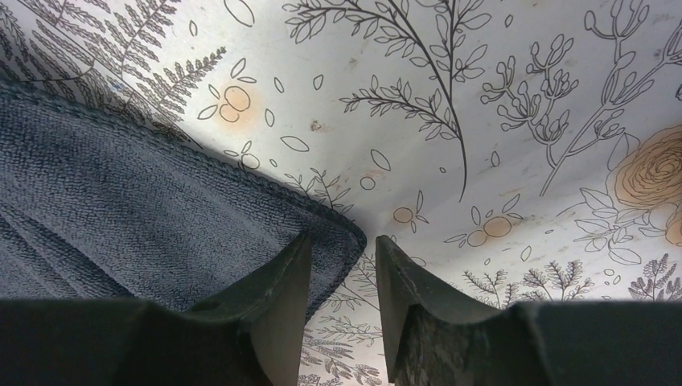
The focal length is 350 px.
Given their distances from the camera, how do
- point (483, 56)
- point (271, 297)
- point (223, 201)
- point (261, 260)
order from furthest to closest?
point (261, 260) > point (223, 201) > point (483, 56) > point (271, 297)

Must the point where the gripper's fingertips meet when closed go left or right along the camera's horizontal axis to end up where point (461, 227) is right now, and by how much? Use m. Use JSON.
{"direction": "right", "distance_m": 0.051}

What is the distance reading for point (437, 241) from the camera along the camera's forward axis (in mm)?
155

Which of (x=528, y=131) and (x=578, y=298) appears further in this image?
(x=578, y=298)

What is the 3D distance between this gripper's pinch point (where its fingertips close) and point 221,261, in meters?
0.056

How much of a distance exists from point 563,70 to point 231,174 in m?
0.118

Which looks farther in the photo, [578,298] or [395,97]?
[578,298]

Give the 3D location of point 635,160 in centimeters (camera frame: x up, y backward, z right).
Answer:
(1.4, -13.1, 11.1)

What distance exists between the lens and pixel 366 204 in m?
0.142

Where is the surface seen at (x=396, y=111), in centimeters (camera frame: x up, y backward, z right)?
(2.9, -11.8, 1.8)

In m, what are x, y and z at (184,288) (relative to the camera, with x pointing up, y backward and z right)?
(-0.042, -0.160, -0.074)

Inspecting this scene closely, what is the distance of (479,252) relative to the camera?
0.524 feet

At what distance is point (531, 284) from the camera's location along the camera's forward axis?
6.84 inches

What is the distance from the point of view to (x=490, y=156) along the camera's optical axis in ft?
0.424

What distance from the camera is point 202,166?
12.6 centimetres

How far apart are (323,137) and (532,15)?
0.243ft

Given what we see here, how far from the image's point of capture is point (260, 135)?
0.123m

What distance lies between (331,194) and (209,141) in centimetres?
4.9

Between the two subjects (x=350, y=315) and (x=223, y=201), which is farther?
(x=350, y=315)

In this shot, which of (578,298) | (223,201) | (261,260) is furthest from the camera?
(578,298)

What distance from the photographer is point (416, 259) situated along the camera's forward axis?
162mm

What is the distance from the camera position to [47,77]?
4.35 inches

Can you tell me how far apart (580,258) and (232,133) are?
164 millimetres

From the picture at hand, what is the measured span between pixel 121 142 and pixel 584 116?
0.160 m

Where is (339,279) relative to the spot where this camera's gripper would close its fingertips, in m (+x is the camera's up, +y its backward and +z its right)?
(-0.021, -0.013, -0.001)

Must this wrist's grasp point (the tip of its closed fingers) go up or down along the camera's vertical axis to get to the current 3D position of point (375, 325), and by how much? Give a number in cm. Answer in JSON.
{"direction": "down", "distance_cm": 5.4}

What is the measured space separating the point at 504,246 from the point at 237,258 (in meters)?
0.120
